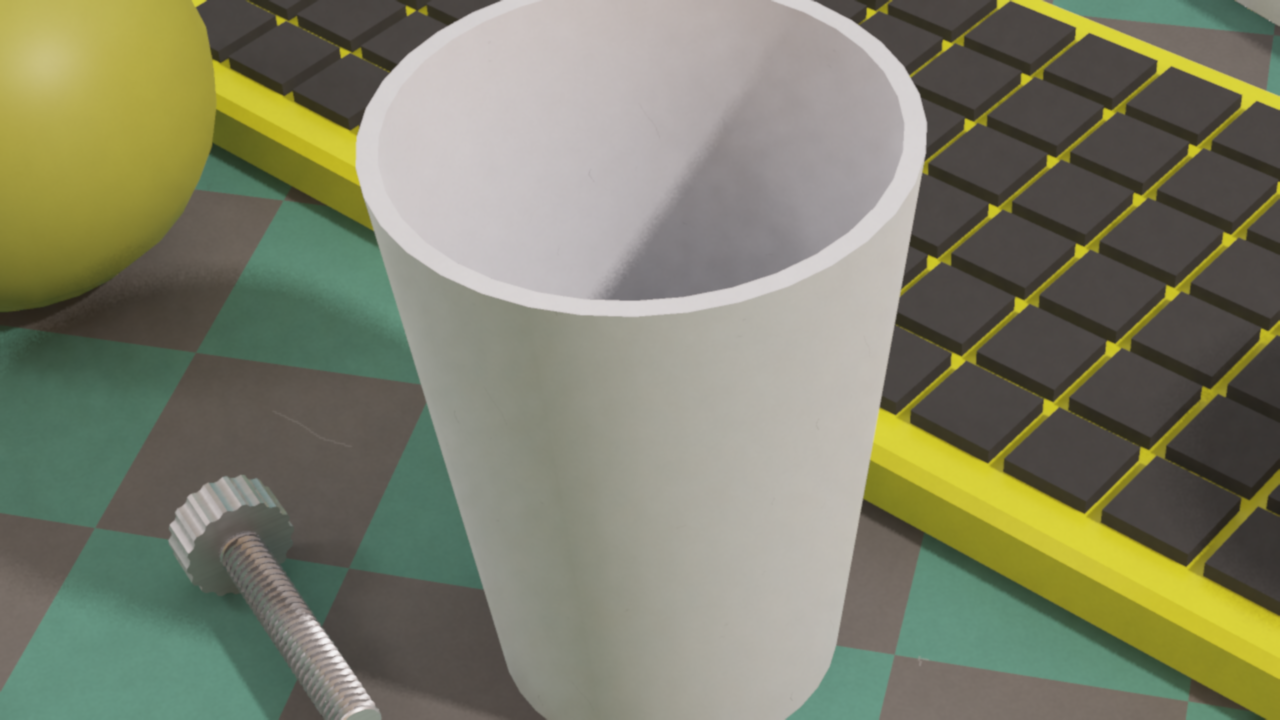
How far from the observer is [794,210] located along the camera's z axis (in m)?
0.39

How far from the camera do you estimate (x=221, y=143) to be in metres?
0.52

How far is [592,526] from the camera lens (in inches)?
13.99

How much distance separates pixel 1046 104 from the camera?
19.32 inches

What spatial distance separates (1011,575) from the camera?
0.42 meters

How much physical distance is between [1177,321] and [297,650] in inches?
6.36

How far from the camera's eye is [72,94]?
0.44m

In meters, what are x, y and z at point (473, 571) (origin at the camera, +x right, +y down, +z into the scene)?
(-0.028, 0.036, 0.429)

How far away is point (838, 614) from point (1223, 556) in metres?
0.06

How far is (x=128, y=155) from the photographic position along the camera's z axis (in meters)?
0.45

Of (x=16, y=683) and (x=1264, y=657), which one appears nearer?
(x=1264, y=657)

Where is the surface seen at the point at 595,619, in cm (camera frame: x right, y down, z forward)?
(-0.7, 3.8, 37.2)

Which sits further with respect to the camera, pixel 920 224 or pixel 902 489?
pixel 920 224

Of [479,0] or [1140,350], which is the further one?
[479,0]

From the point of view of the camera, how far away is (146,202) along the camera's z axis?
1.505 ft

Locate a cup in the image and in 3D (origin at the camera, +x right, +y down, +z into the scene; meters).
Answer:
[658, 420], at (0.002, 0.008, 0.337)

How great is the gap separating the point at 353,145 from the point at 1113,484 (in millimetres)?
167
